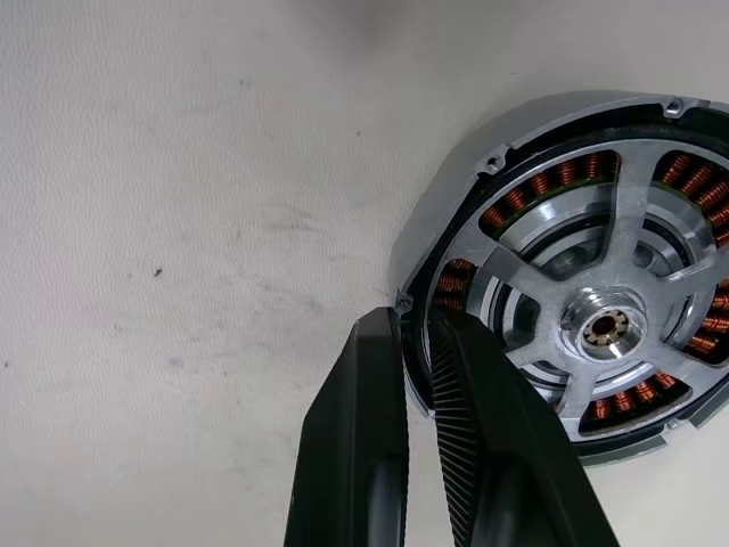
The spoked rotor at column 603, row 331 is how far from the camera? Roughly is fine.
10 cm
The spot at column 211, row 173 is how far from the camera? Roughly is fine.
10 cm
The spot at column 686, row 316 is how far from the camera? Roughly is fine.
10 cm
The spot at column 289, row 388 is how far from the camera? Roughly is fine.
13 cm
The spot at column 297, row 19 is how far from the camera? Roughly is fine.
9 cm
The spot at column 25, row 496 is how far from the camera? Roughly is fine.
13 cm
